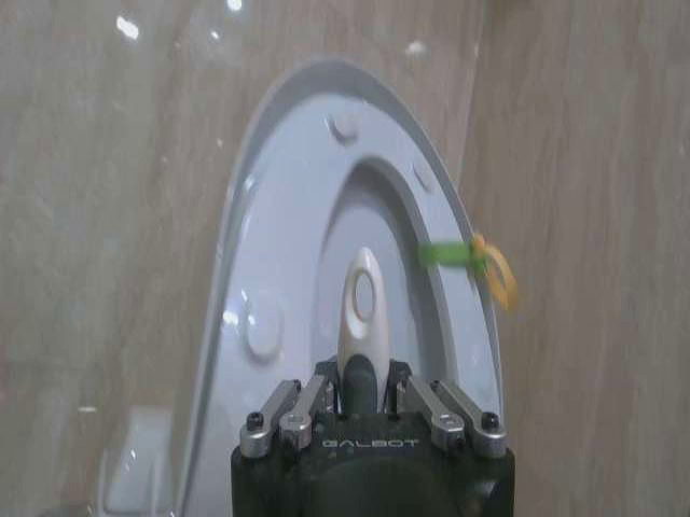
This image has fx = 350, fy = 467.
**Question:** farther from camera: pixel (235, 198) or pixel (647, 123)? Reply in plain English.
**Answer:** Pixel (647, 123), I'd say.

**Question:** Not the pixel distance, the real one: how far is pixel (235, 198) from pixel (163, 79)? No need to be exact. Reply in plain English.
**Answer:** approx 12 inches

**Question:** Please report the distance between the lens and pixel (59, 86). No need to be exact. Reply in plain English.
**Answer:** I'd estimate 17 inches.

**Question:** Is it the case that pixel (315, 139) is closer to the camera than pixel (176, 362)?
**Answer:** Yes.

**Question:** Checking: how far is pixel (110, 490) from my camera right now? No need to be exact. Reply in plain English.
**Answer:** 15 inches.

**Question:** What's the z-distance of pixel (163, 79) from the camera? No need to be exact. Reply in plain English.
**Answer:** Somewhere near 19 inches.

